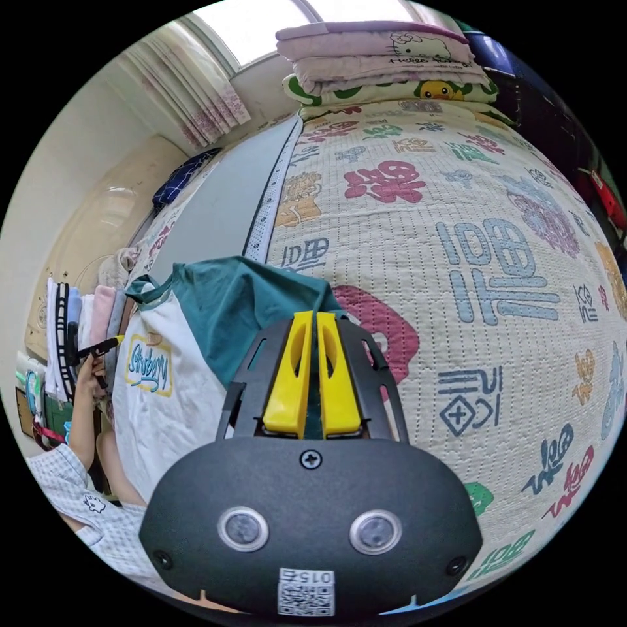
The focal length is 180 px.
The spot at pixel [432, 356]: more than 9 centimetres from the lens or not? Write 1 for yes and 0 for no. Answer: 1
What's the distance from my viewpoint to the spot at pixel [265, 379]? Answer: 7.4 centimetres.
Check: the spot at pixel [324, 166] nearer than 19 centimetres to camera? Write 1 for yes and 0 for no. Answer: 0
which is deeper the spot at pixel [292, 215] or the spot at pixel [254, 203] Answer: The spot at pixel [254, 203].
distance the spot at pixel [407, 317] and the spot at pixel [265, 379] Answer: 14.0 centimetres.
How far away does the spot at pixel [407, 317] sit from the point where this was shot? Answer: 15.8 centimetres.
